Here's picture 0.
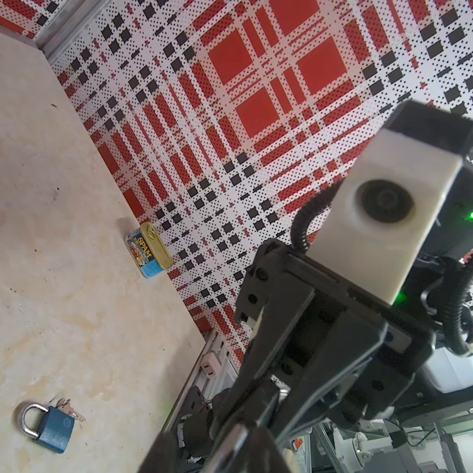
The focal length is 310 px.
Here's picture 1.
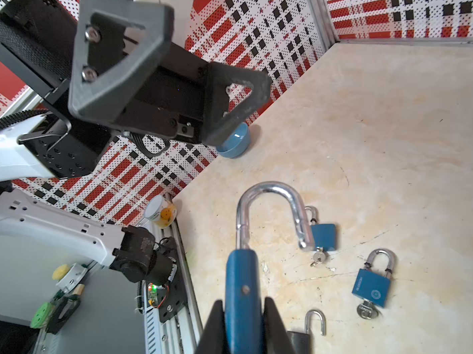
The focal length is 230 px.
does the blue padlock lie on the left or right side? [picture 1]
right
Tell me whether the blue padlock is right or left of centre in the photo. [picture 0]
left
